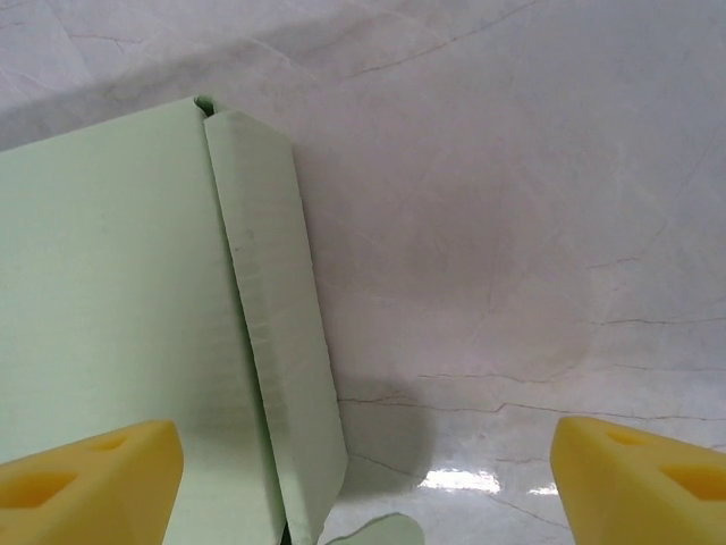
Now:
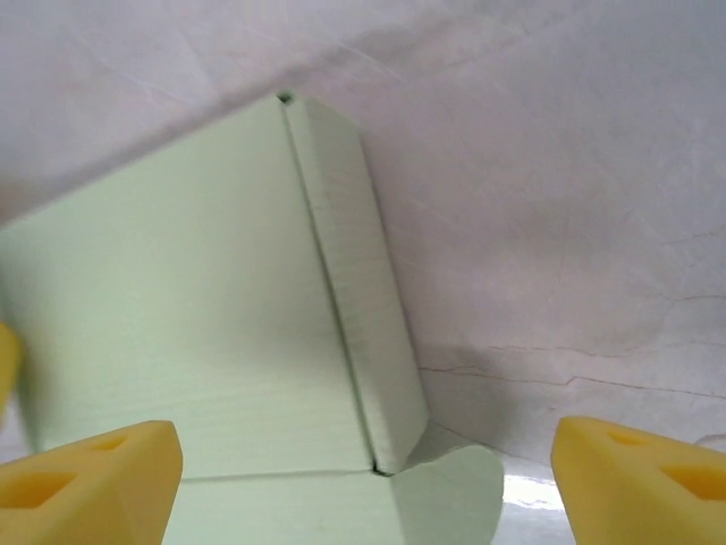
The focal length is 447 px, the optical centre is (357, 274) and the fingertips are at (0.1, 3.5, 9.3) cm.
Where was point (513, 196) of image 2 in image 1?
[441, 216]
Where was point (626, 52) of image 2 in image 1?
[553, 69]
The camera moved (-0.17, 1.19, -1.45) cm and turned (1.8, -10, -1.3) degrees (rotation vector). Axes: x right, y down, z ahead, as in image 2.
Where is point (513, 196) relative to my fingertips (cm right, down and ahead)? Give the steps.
Match in image 1: (441, 216)
Lens distortion: small
Corrected for the turn = (441, 216) rotated by (-1.8, 10, 1.3) degrees = (526, 231)
Parallax in y = 231 − 196 = 35 px
Pixels from centre = 231 − 274 = -43 px
Depth = (focal length × move down − pixels from centre × move ahead) ÷ parallax = (447 × 1.19 − (-43) × (-1.45)) ÷ 35 = (531.93 − 62.35) ÷ 35 = 469.58 ÷ 35 = 13.4 cm
Right of the camera = (x − centre x) × depth ÷ focal length = (513 − 357) × 13.4 ÷ 447 = 4.7 cm
Down from the camera = (y − centre y) × depth ÷ focal length = (196 − 274) × 13.4 ÷ 447 = -2.3 cm
Offset = (right, down, depth) − fingertips = (4.7, -2.3, 13.4) − (0.1, 3.5, 9.3) = (4.6, -5.8, 4.1) cm
If I closed now, would that point be between the fingertips? no
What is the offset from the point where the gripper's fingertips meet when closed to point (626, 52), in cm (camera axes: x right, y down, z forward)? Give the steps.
Match in image 1: (553, 69)
Lens distortion: small
Corrected for the turn = (553, 69) rotated by (-1.8, 10, 1.3) degrees = (656, 72)
Parallax in x = 656 − 626 = 30 px
Pixels from centre = 656 − 357 = 299 px
Depth = (focal length × move right − pixels from centre × move ahead) ÷ parallax = (447 × (-0.17) − 299 × (-1.45)) ÷ 30 = (-75.99 − (-433.55)) ÷ 30 = 357.56 ÷ 30 = 11.9 cm
Right of the camera ≈ 7.3 cm
Down from the camera ≈ -6.0 cm
Offset = (right, down, depth) − fingertips = (7.3, -6.0, 11.9) − (0.1, 3.5, 9.3) = (7.2, -9.5, 2.6) cm
If I closed now, would that point be between the fingertips? no
